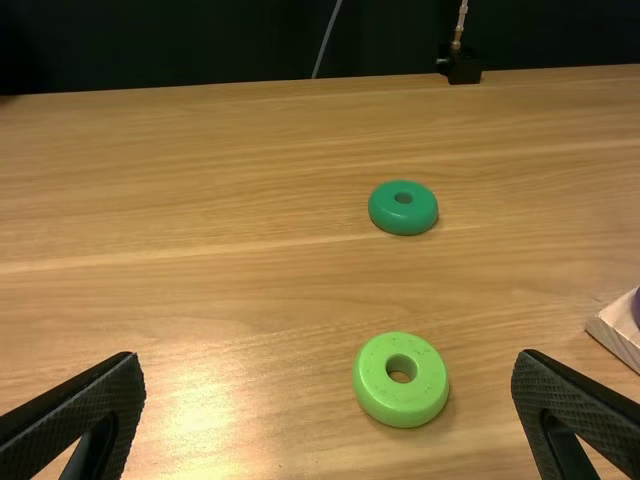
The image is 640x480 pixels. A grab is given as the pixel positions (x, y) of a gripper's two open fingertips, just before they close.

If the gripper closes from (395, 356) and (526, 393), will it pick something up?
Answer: No

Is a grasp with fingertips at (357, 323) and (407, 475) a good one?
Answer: Yes

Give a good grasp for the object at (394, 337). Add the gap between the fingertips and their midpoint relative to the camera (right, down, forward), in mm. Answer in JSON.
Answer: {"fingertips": [[335, 364], [464, 407]], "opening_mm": 73, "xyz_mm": [42, 82, 218]}

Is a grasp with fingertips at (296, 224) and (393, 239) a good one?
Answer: No

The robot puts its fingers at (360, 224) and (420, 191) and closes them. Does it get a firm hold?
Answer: Yes

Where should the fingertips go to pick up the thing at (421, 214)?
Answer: [[355, 206], [449, 220]]

